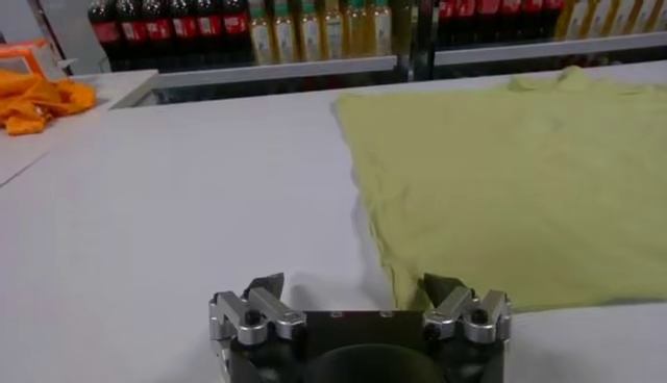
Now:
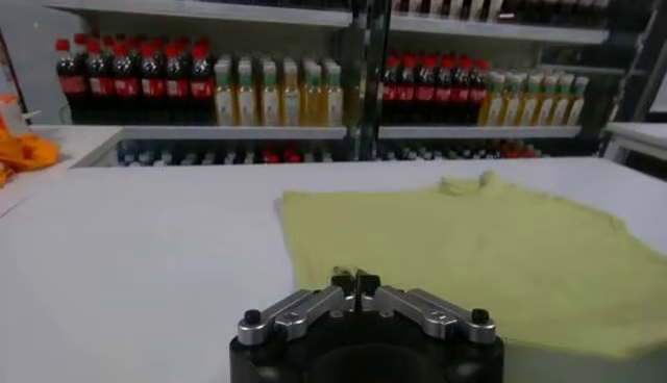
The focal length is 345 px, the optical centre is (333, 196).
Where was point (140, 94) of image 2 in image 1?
[173, 36]
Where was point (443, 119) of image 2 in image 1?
[511, 36]
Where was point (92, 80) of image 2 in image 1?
[124, 25]
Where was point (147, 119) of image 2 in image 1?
[184, 64]
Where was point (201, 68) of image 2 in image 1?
[233, 0]
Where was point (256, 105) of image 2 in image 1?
[296, 38]
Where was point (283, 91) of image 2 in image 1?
[324, 18]
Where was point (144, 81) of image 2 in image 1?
[175, 21]
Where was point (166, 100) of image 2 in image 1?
[200, 40]
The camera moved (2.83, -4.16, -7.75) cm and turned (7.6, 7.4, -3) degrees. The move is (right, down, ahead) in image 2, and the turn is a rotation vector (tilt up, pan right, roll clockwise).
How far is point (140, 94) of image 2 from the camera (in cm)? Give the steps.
In image 1: (173, 36)
Lens distortion: small
Corrected for the turn = (173, 36) rotated by (-7.6, -7.4, 3) degrees = (134, 71)
Disparity in y = 71 - 94 = -23 px
Pixels from centre = 71 - 196 = -125 px
Depth = (focal length × move down - pixels from centre × move ahead) / disparity = (345 × (-4.16) - (-125) × (-7.75)) / (-23) = (-1435.2 - 968.75) / (-23) = -2403.95 / (-23) = 104.5 cm
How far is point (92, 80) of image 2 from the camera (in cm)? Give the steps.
In image 1: (124, 25)
Lens distortion: small
Corrected for the turn = (124, 25) rotated by (-7.6, -7.4, 3) degrees = (82, 55)
Disparity in y = 55 - 80 = -25 px
Pixels from centre = 55 - 196 = -141 px
Depth = (focal length × move down - pixels from centre × move ahead) / disparity = (345 × (-4.16) - (-141) × (-7.75)) / (-25) = (-1435.2 - 1092.75) / (-25) = -2527.95 / (-25) = 101.1 cm
